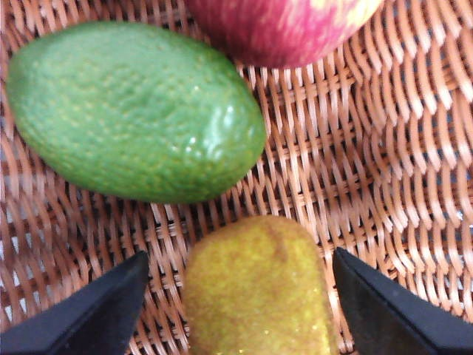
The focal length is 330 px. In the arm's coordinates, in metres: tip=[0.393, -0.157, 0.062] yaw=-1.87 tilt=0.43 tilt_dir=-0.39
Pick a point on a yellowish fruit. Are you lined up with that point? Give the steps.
Yellowish fruit: pixel (255, 288)
Spot straight below the gripper: (244, 258)
Error right in the image: about 0.003 m
Error up in the image: about -0.005 m
Image right, in the arm's axes = (cos(yaw), sin(yaw)) = (cos(-1.87), sin(-1.87)) = (-0.295, -0.956)
Image up, in the arm's axes = (-sin(yaw), cos(yaw)) = (0.956, -0.295)
Move = error right * image right + error up * image up = 0.003 * (-0.295, -0.956) + (-0.005) * (0.956, -0.295) = (-0.006, -0.001) m
New position = tip + move = (0.393, -0.157) + (-0.006, -0.001) = (0.387, -0.158) m
Length of the move = sqrt((-0.006)^2 + (-0.001)^2) = 0.006 m
Lined up (within 0.02 m)? 0.006 < 0.02, so yes
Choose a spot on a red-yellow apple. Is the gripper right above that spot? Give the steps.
Red-yellow apple: pixel (281, 26)
Spot straight below the gripper: (244, 258)
Error right in the image: about 0.010 m
Error up in the image: about 0.070 m
Image right, in the arm's axes = (cos(yaw), sin(yaw)) = (cos(-1.87), sin(-1.87)) = (-0.295, -0.956)
Image up, in the arm's axes = (-sin(yaw), cos(yaw)) = (0.956, -0.295)
Move = error right * image right + error up * image up = 0.010 * (-0.295, -0.956) + 0.070 * (0.956, -0.295) = (0.064, -0.030) m
New position = tip + move = (0.393, -0.157) + (0.064, -0.030) = (0.457, -0.187) m
Length of the move = sqrt(0.064^2 + (-0.030)^2) = 0.071 m
Lined up (within 0.02 m)? 0.071 >= 0.02, so no
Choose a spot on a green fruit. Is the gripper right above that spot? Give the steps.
Green fruit: pixel (136, 111)
Spot straight below the gripper: (244, 258)
Error right in the image: about -0.031 m
Error up in the image: about 0.046 m
Image right, in the arm's axes = (cos(yaw), sin(yaw)) = (cos(-1.87), sin(-1.87)) = (-0.295, -0.956)
Image up, in the arm's axes = (-sin(yaw), cos(yaw)) = (0.956, -0.295)
Move = error right * image right + error up * image up = -0.031 * (-0.295, -0.956) + 0.046 * (0.956, -0.295) = (0.053, 0.016) m
New position = tip + move = (0.393, -0.157) + (0.053, 0.016) = (0.446, -0.141) m
Length of the move = sqrt(0.053^2 + 0.016^2) = 0.055 m
Lined up (within 0.02 m)? 0.055 >= 0.02, so no
